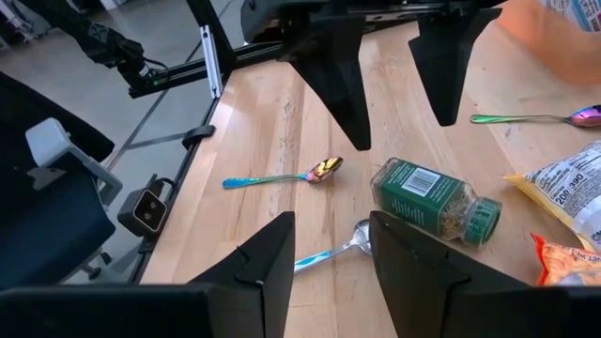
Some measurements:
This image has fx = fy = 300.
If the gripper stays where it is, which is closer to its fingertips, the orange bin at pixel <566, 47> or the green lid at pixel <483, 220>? The green lid.
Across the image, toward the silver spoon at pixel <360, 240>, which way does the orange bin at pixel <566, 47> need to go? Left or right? Left.
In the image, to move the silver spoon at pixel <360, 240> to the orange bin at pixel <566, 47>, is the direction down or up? Up.
